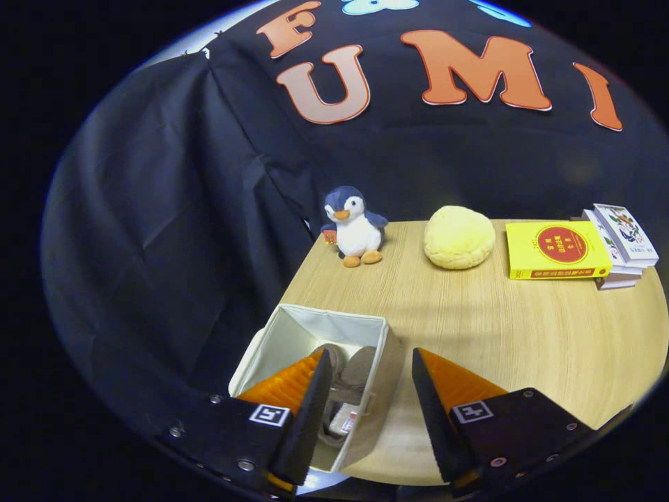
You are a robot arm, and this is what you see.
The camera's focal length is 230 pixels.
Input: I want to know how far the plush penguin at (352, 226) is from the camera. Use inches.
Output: It's roughly 23.3 inches from the lens.
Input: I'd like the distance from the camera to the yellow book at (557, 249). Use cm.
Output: I'd estimate 33.4 centimetres.
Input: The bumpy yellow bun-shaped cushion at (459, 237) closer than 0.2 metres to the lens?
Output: Nope
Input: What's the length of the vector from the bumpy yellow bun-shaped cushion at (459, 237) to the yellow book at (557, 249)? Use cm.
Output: About 25.6 centimetres.
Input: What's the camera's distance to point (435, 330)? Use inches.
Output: About 15.6 inches.
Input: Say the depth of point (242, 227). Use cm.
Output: I'd estimate 94.6 centimetres.
